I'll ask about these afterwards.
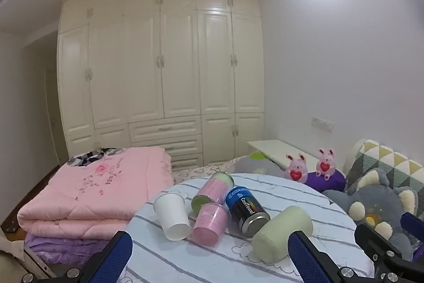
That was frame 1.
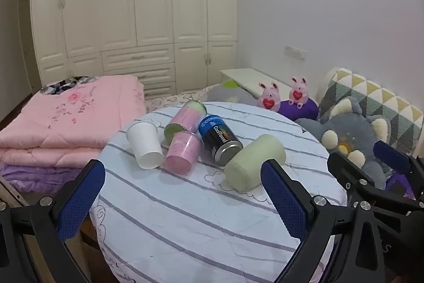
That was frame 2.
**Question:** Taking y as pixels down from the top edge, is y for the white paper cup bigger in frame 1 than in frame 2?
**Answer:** yes

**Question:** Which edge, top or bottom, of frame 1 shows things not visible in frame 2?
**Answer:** top

